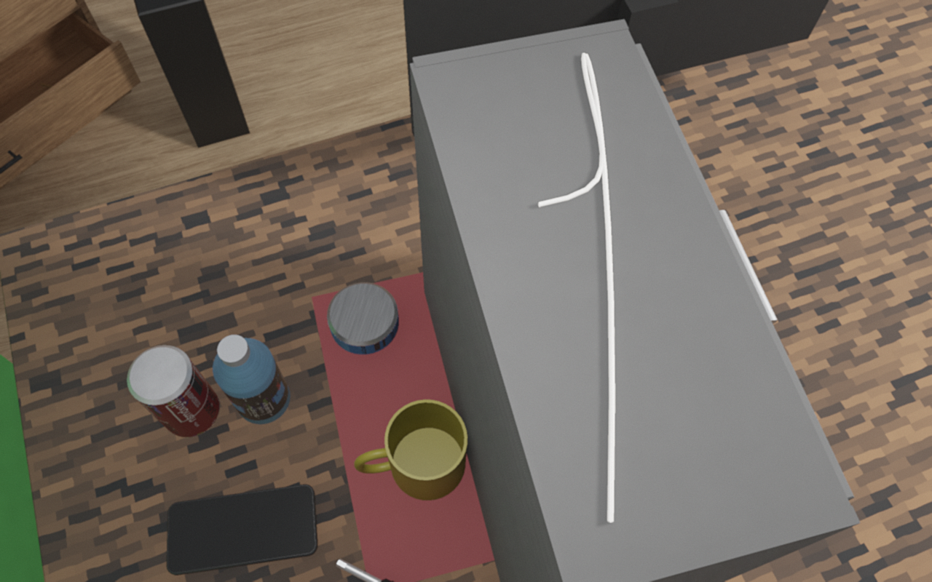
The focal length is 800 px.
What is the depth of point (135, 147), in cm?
217.3
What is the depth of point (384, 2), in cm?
243.5
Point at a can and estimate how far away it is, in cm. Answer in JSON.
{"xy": [173, 391], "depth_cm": 82.0}
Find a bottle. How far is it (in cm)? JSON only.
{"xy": [251, 379], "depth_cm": 83.3}
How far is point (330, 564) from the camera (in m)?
0.86
